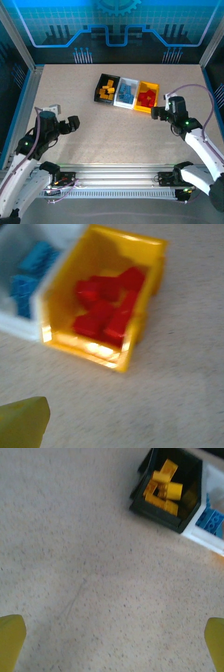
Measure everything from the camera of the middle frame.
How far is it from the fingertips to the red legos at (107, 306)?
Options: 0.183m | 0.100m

0.183m

